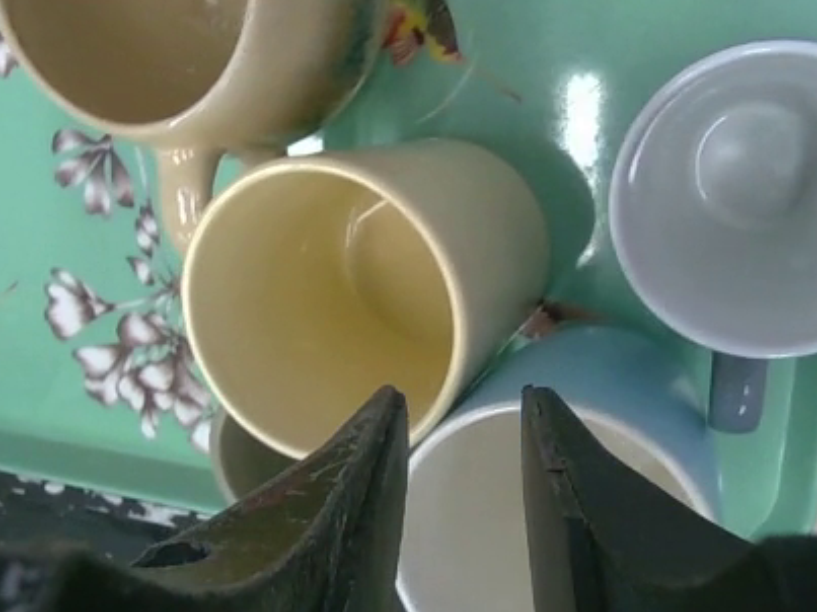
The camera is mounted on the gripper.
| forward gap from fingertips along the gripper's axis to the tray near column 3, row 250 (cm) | 16.3 |
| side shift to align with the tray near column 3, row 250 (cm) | 21.1 to the left |
